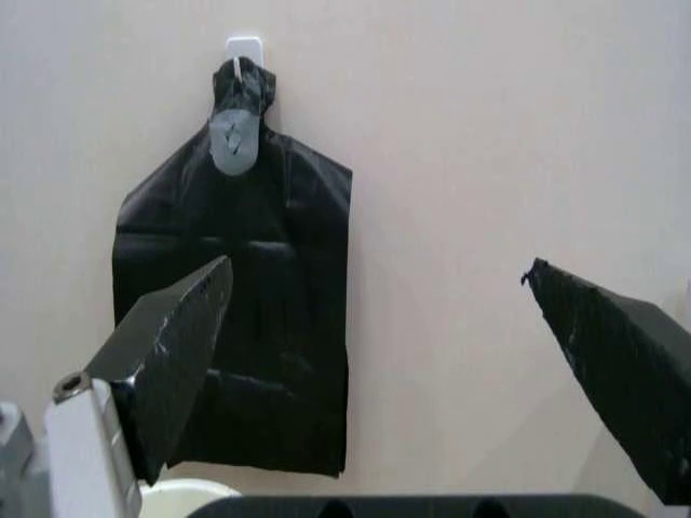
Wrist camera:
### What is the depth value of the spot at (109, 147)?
19.1 in

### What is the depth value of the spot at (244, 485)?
21.1 in

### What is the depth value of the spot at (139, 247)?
17.3 in

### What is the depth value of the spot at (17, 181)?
19.8 in

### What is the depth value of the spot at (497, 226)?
18.0 in

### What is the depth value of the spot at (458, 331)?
19.0 in

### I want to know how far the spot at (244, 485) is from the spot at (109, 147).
16.5 in

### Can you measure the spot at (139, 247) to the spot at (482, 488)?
21.1 in

